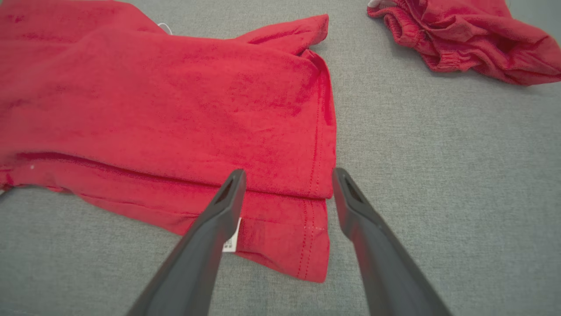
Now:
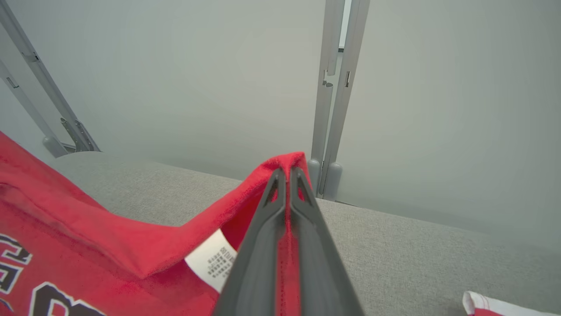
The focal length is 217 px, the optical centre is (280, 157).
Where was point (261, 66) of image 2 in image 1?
out of view
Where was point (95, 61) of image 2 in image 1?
out of view
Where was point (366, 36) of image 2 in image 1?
out of view
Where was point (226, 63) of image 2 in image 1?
out of view
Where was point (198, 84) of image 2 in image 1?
out of view
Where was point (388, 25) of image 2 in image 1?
out of view
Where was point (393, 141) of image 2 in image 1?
out of view
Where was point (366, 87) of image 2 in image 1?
out of view
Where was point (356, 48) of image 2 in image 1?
out of view
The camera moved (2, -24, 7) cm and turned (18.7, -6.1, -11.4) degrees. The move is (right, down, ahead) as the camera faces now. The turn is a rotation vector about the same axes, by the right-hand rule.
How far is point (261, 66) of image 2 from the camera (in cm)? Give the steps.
In image 1: out of view, so can't triangulate
Estimated depth ≈ 53.3 cm
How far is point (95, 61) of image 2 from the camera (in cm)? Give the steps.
In image 1: out of view, so can't triangulate
Estimated depth ≈ 65.9 cm
